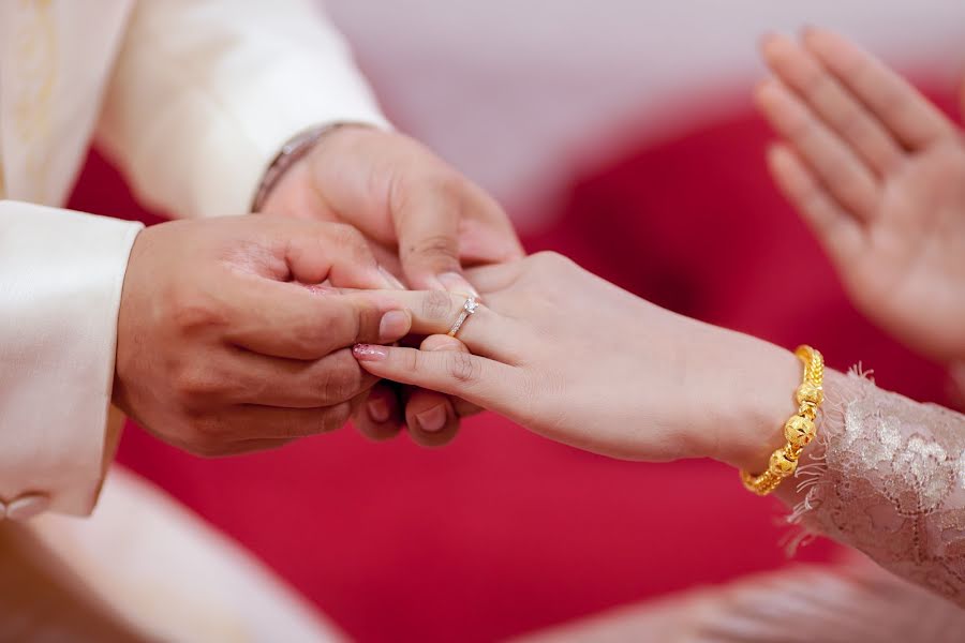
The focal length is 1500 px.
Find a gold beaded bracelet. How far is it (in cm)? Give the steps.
Pixel: (793, 425)
Edge pixels: (766, 494), (822, 357)
Size in pixels = sqrt((822 - 766)^2 + (494 - 357)^2) = 148 px
True size ≈ 5.7 cm
Depth = focal length * true size / size in pixels = 1500 * 5.7 / 148 = 57.8 cm
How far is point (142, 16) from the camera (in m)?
0.72
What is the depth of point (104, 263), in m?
0.54
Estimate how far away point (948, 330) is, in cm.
80.5
